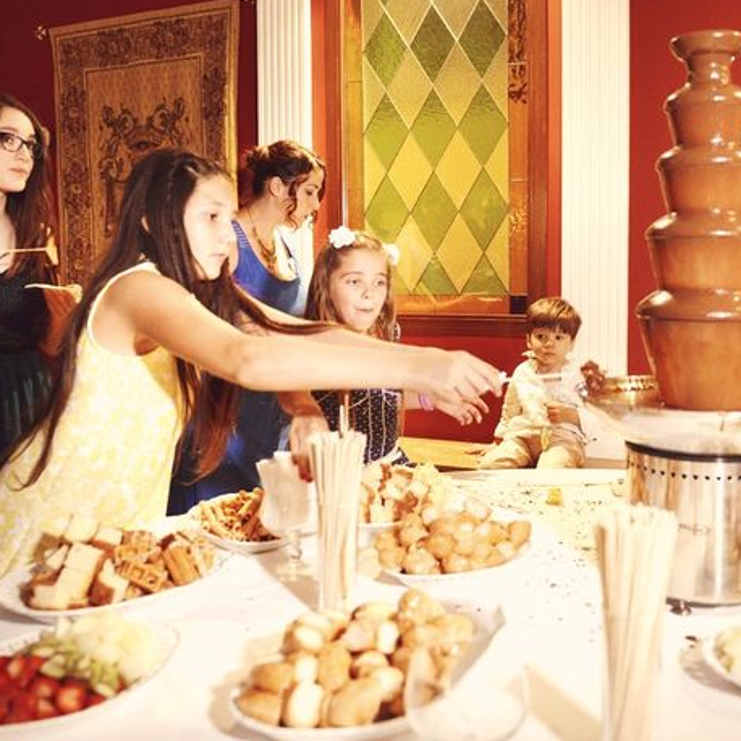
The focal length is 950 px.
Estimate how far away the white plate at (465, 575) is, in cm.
146.7
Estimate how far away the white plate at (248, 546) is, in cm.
165.4
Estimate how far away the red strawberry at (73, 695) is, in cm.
106.1
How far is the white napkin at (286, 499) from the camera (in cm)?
155.4
